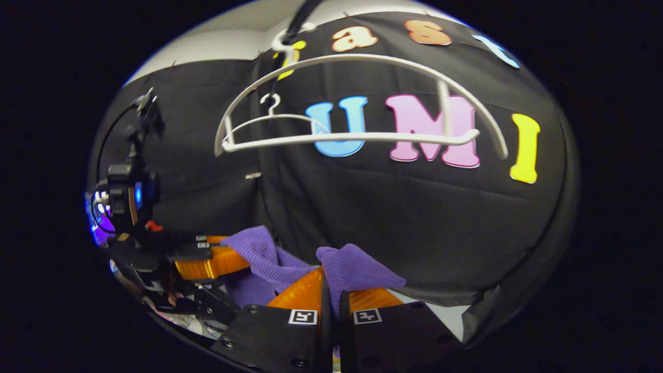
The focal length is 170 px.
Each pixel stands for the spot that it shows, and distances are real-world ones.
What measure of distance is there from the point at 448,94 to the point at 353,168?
50.0 cm

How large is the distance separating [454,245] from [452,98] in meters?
0.617

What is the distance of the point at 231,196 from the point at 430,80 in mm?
1163

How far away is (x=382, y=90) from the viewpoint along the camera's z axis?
479mm

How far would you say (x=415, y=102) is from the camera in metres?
0.431

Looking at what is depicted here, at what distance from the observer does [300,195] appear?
0.909 metres

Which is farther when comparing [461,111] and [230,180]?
[230,180]

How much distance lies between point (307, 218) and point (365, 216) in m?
0.377

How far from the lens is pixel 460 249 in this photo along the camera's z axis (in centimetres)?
47.9

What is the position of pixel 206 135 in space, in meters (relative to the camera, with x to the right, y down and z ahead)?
(-0.736, -0.363, 0.704)

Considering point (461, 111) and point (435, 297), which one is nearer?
point (461, 111)

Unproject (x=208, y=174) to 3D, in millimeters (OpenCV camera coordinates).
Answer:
(-702, -99, 736)

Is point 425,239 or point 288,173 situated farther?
point 288,173

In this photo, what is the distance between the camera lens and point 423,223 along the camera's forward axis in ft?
1.838

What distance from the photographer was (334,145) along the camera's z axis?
0.672m

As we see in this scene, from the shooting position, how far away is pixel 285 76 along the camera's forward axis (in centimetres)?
68.2

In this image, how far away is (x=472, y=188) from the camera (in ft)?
1.362

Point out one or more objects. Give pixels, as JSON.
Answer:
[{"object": "purple garment", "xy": [352, 269]}]
